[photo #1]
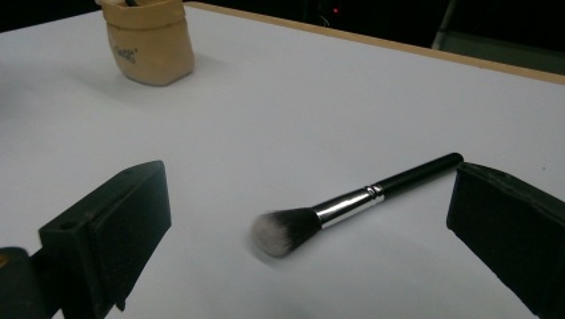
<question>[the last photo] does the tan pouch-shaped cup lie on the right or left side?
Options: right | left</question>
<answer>left</answer>
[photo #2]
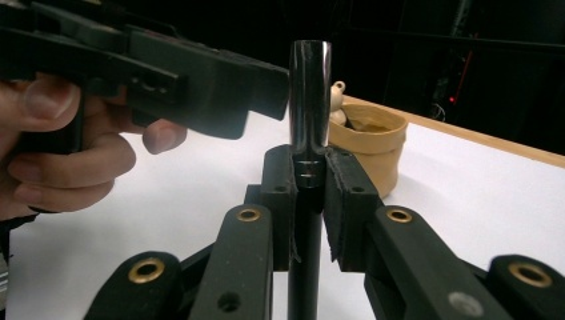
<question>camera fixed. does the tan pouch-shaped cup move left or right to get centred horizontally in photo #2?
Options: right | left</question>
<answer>left</answer>
